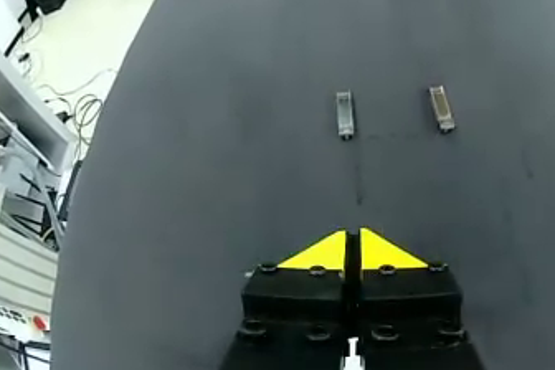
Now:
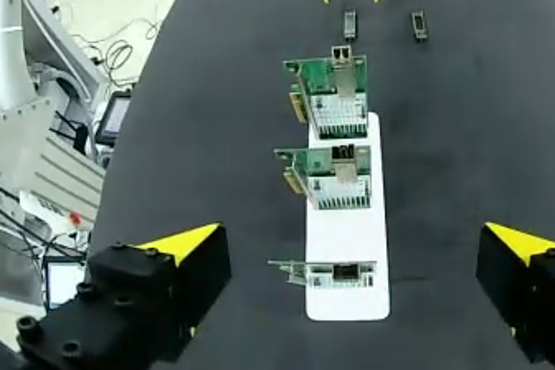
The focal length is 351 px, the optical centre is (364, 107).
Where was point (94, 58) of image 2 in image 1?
[63, 113]
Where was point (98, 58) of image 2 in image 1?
[67, 113]
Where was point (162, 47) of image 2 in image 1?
[101, 139]
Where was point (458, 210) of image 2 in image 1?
[512, 368]
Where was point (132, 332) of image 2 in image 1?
on the gripper
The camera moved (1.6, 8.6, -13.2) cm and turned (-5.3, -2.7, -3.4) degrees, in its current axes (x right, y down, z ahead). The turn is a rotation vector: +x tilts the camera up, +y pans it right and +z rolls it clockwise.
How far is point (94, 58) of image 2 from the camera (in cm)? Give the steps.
Same point in image 1: (63, 113)
Lens distortion: too large to triangulate
Depth by eye ≈ 149.6 cm
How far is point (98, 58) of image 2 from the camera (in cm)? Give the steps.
Same point in image 1: (67, 113)
Lens distortion: too large to triangulate
Depth by eye ≈ 152.6 cm
